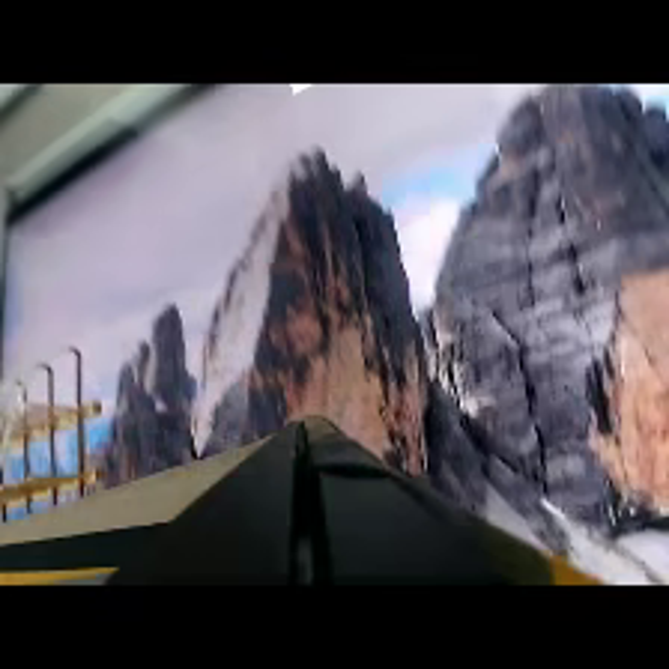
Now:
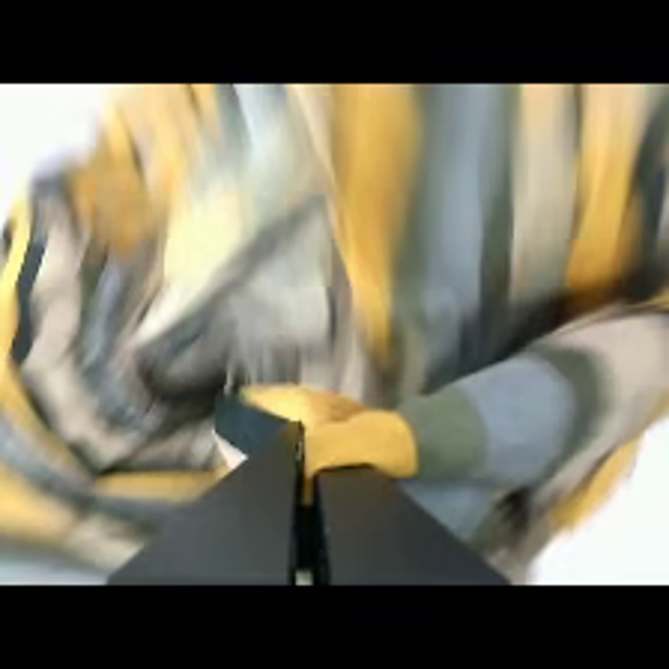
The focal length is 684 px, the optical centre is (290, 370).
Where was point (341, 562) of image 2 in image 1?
on the gripper
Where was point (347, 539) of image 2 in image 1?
on the gripper
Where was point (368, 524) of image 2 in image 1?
on the gripper
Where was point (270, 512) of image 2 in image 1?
on the gripper
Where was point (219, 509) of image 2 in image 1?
on the gripper
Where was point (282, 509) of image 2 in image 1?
on the gripper
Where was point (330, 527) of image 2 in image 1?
on the gripper
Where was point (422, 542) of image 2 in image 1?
on the gripper
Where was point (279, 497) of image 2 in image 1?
on the gripper
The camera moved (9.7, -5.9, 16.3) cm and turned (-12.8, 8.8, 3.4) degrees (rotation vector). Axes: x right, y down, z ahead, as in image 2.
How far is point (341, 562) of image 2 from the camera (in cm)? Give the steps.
In image 1: it moves with the camera, so can't triangulate
Estimated depth ≈ 10.1 cm
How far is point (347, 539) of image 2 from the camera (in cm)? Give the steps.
In image 1: it moves with the camera, so can't triangulate
Estimated depth ≈ 10.8 cm
